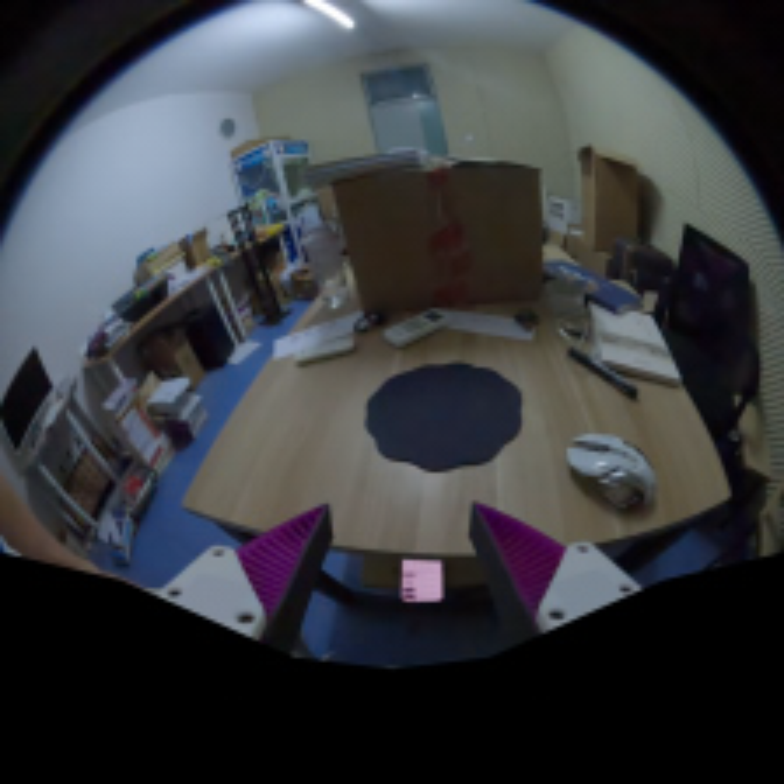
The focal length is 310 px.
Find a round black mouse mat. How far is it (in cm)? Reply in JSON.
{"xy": [442, 414], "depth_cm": 40.9}
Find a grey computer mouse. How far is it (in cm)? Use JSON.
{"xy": [610, 463], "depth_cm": 25.6}
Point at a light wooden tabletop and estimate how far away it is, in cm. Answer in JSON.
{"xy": [299, 439], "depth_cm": 42.1}
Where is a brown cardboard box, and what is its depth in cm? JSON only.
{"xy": [435, 239], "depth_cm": 55.1}
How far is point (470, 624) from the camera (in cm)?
70.0
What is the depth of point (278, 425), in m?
0.452
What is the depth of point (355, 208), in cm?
51.8
